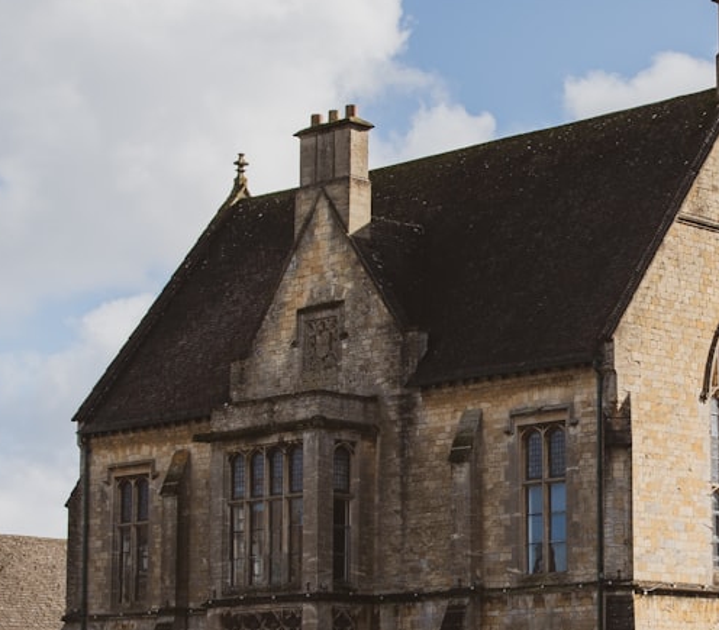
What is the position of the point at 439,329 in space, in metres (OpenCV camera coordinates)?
(1.55, 0.28, 38.87)

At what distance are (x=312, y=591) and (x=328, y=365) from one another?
4.79 meters

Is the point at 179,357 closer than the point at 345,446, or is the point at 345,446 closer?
the point at 345,446

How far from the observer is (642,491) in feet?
116

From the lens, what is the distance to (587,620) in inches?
1365

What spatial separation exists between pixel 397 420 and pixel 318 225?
4.54 m

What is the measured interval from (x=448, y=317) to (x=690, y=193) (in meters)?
5.25

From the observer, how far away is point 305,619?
37460 mm

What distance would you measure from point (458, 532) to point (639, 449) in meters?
3.80

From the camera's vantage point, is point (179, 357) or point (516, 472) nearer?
point (516, 472)

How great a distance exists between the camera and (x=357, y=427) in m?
38.3

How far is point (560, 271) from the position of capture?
3759 cm

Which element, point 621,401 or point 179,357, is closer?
point 621,401

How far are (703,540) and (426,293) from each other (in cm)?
766

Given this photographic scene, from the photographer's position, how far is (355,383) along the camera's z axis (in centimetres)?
3946

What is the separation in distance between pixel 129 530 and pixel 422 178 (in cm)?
1001

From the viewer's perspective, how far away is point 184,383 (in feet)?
144

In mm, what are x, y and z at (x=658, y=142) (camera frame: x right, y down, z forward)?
(5748, -3310, 38862)

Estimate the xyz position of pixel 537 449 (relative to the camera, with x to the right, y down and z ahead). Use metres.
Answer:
(3.19, 2.42, 36.19)

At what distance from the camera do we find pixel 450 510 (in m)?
37.3

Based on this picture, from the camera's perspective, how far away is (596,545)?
114ft
